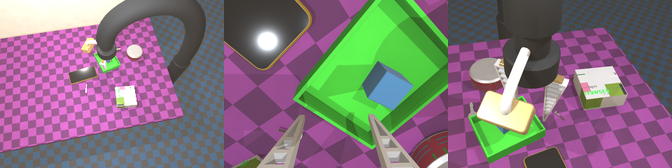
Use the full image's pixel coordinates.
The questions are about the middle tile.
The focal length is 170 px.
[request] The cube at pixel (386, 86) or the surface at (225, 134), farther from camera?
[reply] My answer is the surface at (225, 134).
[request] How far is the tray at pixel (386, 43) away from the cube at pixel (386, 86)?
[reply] Estimated: 1.6 inches.
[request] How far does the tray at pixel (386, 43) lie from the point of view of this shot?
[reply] About 5.8 inches.
